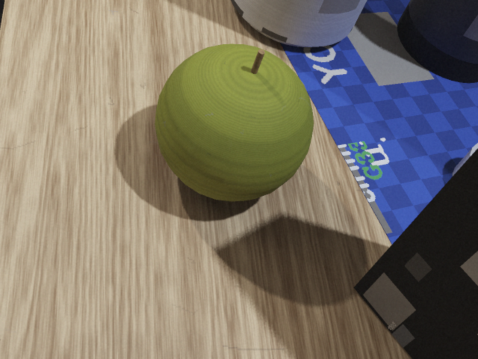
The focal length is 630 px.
The distance between the camera and the surface at (x=118, y=120) comes out to 28.1 cm.
Of the surface at (x=241, y=66) and the surface at (x=154, y=84), the one in front from the camera's view is the surface at (x=241, y=66).
By my estimate, the surface at (x=225, y=152) is 22.9 cm from the camera.
The surface at (x=187, y=175) is at a depth of 24.2 cm.
The camera is separated from the surface at (x=403, y=348) by 24.9 cm.
The actual distance between the surface at (x=154, y=84) and the surface at (x=187, y=175) is close to 7.4 cm.
